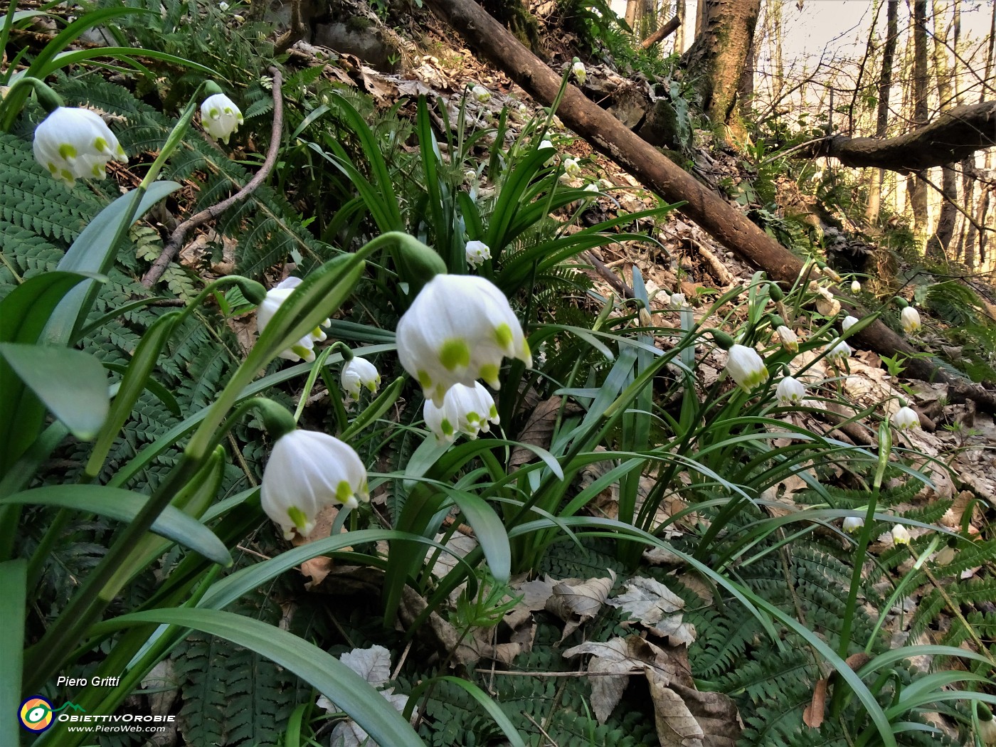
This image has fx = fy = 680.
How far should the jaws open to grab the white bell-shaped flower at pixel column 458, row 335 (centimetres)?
About 2.4 cm across.
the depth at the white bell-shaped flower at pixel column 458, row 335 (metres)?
0.126 m or so.
